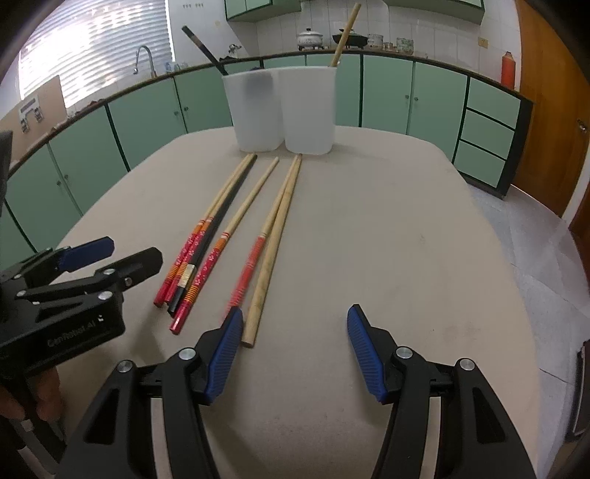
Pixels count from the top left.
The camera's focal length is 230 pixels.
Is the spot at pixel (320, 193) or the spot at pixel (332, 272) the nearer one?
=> the spot at pixel (332, 272)
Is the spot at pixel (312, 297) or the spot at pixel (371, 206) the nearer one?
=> the spot at pixel (312, 297)
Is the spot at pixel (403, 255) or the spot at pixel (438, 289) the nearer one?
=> the spot at pixel (438, 289)
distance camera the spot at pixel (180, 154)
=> 35.1 cm
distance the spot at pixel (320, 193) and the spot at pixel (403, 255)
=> 10.2 cm
